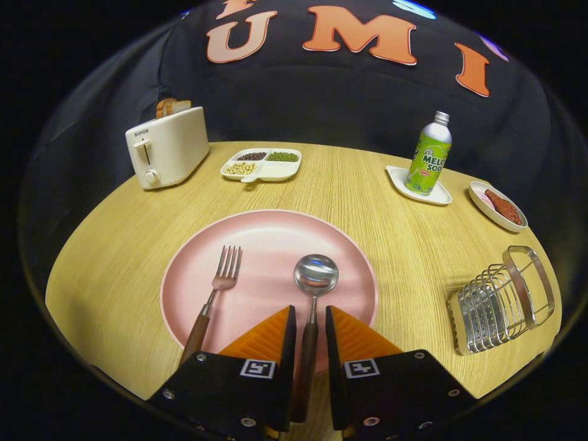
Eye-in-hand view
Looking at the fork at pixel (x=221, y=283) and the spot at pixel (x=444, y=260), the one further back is the spot at pixel (x=444, y=260).
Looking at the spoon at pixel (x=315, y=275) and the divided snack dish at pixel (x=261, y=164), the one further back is the divided snack dish.
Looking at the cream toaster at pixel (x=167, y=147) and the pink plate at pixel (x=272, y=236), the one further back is the cream toaster.
